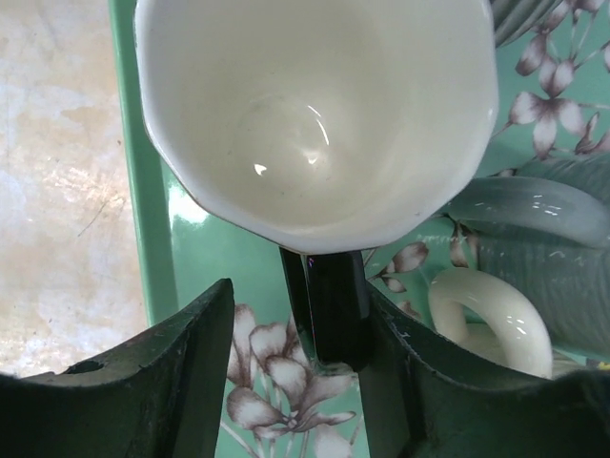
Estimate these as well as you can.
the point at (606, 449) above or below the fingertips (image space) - below
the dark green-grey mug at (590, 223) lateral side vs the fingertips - right
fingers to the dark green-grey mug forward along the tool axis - 13 millimetres
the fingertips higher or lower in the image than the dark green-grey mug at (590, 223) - lower
